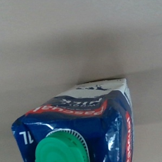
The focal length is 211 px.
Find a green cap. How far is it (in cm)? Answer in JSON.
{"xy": [61, 161], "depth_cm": 10.7}
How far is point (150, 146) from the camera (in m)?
0.328
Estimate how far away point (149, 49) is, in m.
0.269
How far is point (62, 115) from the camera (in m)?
0.114
